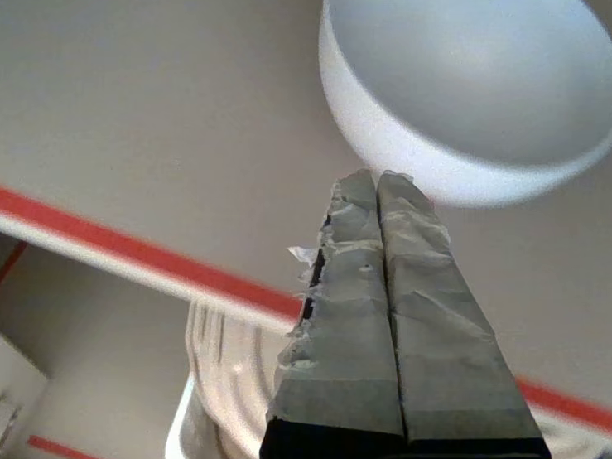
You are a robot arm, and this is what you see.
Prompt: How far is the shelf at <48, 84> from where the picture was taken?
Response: 21.2 cm.

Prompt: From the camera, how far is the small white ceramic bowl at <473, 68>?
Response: The small white ceramic bowl at <473, 68> sits about 23.5 cm away.

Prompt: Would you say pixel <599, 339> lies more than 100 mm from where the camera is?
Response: yes

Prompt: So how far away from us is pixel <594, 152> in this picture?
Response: 17.8 cm or so.

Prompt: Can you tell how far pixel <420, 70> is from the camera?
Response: Roughly 23.2 cm from the viewpoint.

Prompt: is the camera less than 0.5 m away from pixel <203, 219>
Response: yes

